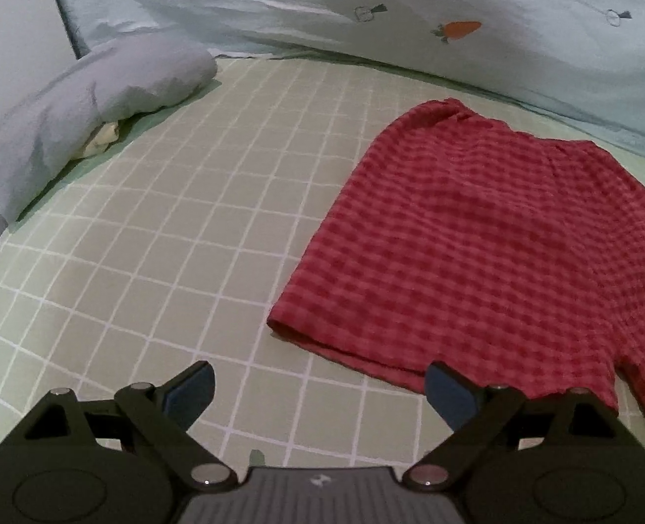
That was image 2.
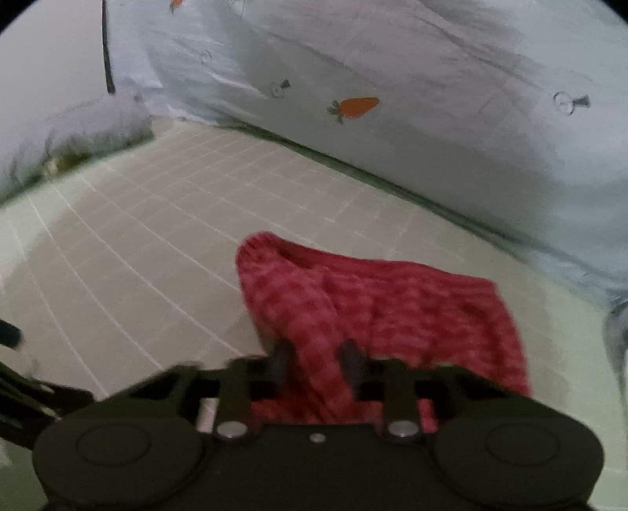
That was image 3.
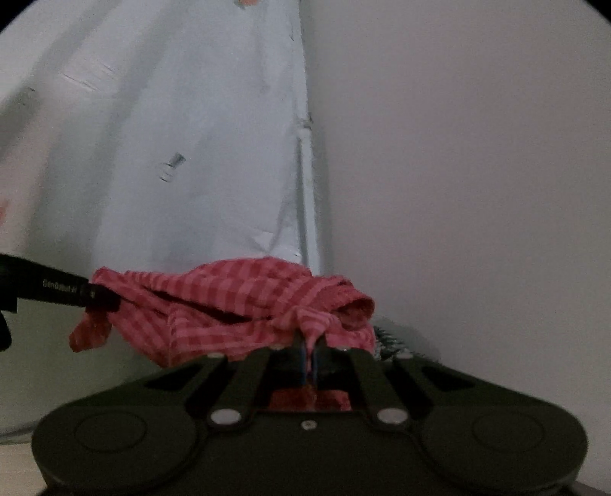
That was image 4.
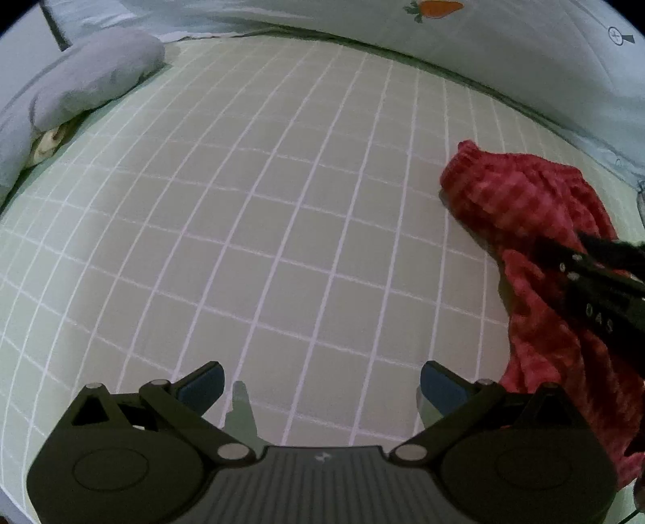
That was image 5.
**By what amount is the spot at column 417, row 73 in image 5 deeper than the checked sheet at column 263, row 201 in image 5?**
approx. 0.103 m

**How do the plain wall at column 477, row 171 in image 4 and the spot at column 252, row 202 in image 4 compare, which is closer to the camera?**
the plain wall at column 477, row 171 in image 4

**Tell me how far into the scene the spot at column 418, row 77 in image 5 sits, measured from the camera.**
approx. 0.311 m

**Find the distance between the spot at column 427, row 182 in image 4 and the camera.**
approx. 0.327 m

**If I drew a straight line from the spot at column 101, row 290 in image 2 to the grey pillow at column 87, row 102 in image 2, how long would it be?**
approx. 0.223 m

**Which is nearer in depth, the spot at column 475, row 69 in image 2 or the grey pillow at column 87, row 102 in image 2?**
the grey pillow at column 87, row 102 in image 2

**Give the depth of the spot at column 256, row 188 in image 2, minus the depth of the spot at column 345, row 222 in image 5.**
0.123 m

